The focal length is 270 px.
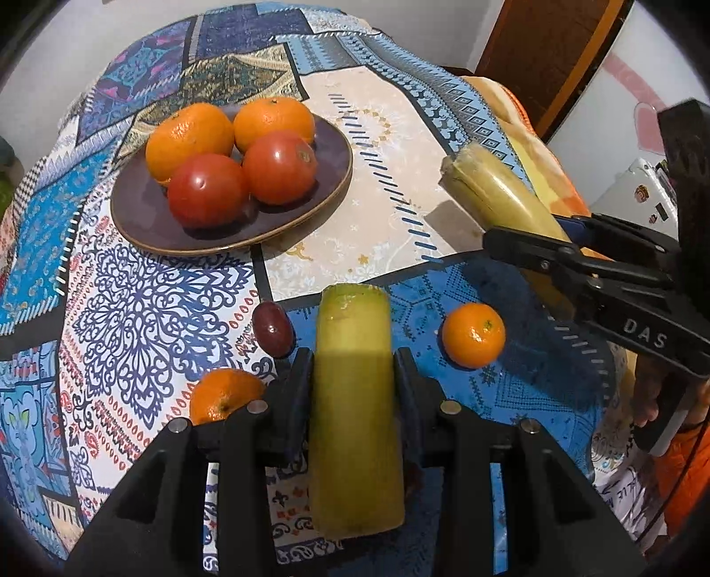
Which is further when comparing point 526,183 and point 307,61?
point 307,61

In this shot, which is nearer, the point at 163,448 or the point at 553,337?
the point at 163,448

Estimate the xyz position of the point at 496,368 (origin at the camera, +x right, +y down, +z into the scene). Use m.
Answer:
(0.083, 0.048, 0.142)

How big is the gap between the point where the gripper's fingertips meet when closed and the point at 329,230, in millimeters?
81

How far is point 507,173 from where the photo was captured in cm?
12.3

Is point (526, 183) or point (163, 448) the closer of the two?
point (163, 448)

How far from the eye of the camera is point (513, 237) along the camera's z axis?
116 millimetres

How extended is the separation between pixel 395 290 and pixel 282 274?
6.5 cm

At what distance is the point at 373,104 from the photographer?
8.84 inches

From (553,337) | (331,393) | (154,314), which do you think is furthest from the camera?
(553,337)

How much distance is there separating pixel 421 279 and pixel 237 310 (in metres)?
0.107

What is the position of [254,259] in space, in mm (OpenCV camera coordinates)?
(-60, -15, 152)

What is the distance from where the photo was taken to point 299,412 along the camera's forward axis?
3.20 inches

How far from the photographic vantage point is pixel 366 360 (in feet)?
0.329

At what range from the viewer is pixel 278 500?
8.9cm

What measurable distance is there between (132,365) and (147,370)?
0.041ft

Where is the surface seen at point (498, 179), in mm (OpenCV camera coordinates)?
(75, -56, 122)

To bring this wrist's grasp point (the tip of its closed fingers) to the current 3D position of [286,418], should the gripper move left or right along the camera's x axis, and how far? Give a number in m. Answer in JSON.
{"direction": "left", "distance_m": 0.021}

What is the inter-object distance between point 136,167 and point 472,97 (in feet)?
1.078

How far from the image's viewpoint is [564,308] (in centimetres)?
11.6

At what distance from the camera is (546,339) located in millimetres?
154

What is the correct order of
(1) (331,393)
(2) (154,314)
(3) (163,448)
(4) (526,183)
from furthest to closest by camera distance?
(4) (526,183) → (2) (154,314) → (1) (331,393) → (3) (163,448)

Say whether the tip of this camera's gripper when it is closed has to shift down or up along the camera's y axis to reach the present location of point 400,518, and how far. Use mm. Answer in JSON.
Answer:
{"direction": "down", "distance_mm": 49}

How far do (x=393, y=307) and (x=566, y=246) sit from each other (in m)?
0.097

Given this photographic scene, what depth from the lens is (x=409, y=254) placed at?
0.168 meters

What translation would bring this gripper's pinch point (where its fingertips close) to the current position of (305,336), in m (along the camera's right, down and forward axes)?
(-0.026, -0.009, 0.006)

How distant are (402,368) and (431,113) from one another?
232 mm
